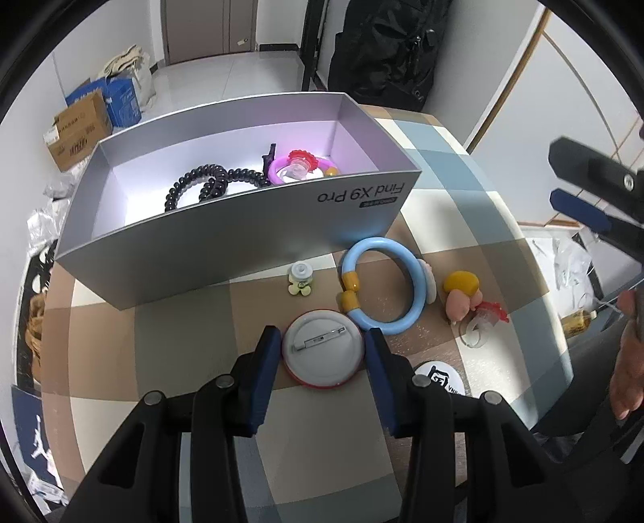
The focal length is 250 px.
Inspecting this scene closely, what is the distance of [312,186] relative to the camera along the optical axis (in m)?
0.094

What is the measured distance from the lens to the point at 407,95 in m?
0.347

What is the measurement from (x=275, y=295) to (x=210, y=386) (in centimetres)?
6.9

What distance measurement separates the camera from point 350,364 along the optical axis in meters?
0.114

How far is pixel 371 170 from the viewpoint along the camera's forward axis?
145 mm

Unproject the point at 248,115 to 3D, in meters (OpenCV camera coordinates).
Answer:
(-0.049, -0.107, 0.137)

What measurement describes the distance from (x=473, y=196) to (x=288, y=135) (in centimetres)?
18.1

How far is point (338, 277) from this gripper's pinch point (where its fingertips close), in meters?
0.037

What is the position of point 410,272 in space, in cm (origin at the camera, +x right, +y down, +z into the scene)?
(5.4, -0.1, 14.3)

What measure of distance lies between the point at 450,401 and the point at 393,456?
67 millimetres

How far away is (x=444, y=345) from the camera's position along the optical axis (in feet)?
0.435

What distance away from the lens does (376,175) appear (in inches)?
3.95

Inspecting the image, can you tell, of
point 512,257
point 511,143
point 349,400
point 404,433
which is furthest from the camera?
point 511,143

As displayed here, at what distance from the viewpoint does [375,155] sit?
0.449 ft

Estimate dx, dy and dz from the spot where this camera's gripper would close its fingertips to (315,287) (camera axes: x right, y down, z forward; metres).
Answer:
(-0.003, -0.027, 0.009)

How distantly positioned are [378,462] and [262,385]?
78mm

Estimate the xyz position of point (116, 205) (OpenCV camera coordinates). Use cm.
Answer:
(-14.3, -4.8, 12.4)

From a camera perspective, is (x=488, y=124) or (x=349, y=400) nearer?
(x=349, y=400)

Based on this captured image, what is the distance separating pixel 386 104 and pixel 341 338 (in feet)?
1.512

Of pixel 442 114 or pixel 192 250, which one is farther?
pixel 442 114

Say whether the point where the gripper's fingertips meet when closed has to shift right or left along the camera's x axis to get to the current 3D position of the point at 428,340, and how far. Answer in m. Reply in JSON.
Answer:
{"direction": "right", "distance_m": 0.064}

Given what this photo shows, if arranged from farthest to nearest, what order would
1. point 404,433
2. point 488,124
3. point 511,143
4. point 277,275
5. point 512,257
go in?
point 511,143 → point 488,124 → point 512,257 → point 277,275 → point 404,433

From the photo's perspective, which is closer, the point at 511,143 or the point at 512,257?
the point at 512,257

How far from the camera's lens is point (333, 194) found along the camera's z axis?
4.04 inches

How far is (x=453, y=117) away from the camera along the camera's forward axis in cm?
34.9

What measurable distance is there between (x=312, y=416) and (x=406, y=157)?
0.139m

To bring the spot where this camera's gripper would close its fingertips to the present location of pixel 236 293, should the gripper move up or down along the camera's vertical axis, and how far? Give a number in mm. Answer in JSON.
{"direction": "up", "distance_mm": 24}
